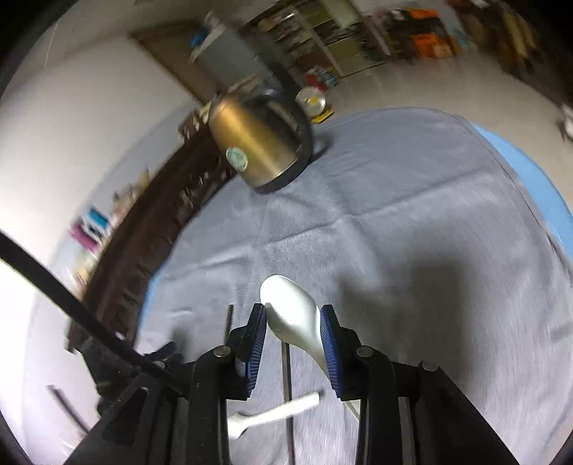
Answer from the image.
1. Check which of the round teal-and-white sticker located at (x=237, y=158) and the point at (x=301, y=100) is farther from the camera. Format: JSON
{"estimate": "point at (x=301, y=100)"}
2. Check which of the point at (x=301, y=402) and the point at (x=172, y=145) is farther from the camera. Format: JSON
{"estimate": "point at (x=172, y=145)"}
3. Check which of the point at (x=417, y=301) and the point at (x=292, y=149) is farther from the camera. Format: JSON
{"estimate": "point at (x=292, y=149)"}
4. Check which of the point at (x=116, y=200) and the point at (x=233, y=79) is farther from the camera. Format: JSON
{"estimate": "point at (x=233, y=79)"}
